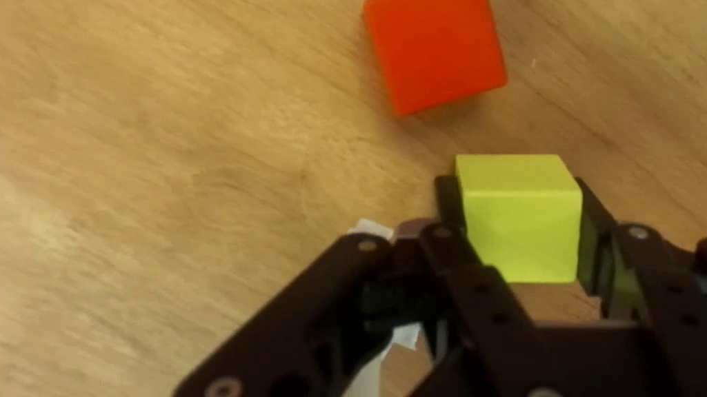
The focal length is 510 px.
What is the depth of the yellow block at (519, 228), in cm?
16.2
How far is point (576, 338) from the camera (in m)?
0.09
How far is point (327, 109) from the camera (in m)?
0.16
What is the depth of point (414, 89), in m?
0.14
